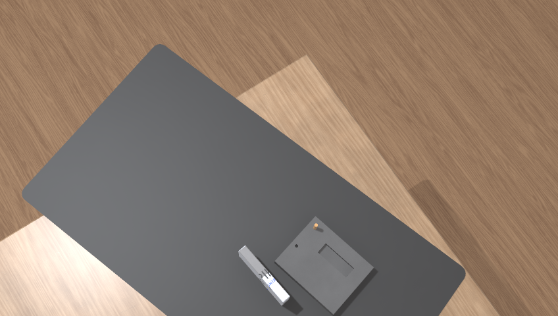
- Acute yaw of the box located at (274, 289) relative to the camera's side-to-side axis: 49°
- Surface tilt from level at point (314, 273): 0°
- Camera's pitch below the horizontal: 73°
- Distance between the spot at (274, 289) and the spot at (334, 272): 4 inches
